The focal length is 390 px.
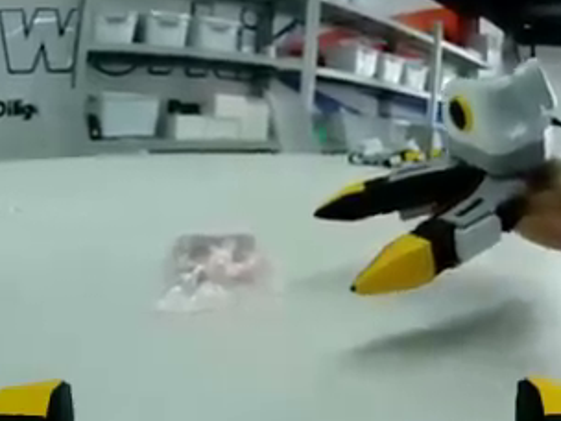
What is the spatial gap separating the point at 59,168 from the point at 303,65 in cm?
206.3

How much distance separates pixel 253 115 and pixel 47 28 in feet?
5.280

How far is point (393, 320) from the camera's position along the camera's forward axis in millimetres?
268

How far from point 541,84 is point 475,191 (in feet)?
0.303

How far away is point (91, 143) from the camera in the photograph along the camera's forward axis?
88.71 inches

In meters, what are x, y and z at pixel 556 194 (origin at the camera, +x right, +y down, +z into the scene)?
(0.199, -0.012, 0.231)

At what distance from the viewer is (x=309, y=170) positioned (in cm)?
101.3

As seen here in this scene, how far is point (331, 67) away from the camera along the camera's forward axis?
3091 millimetres

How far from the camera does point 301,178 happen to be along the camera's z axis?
2.942ft

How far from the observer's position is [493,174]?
0.249 m

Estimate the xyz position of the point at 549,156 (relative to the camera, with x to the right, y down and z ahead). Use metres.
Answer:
(0.200, -0.042, 0.240)

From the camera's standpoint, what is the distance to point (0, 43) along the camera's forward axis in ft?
6.321

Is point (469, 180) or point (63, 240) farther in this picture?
point (63, 240)

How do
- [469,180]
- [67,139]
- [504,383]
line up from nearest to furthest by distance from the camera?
[504,383]
[469,180]
[67,139]

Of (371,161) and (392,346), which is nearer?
(392,346)

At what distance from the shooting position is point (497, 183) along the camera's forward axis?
237 millimetres

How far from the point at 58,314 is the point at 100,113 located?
231.1cm

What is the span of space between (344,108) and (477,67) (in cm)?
212.5

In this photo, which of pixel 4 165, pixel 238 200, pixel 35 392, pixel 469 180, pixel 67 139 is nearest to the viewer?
pixel 35 392

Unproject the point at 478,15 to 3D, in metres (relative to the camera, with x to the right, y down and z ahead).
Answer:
(2.546, -2.545, 4.130)

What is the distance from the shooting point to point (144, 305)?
0.266 meters

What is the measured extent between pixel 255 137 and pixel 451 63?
2781 millimetres

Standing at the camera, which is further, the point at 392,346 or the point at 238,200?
the point at 238,200
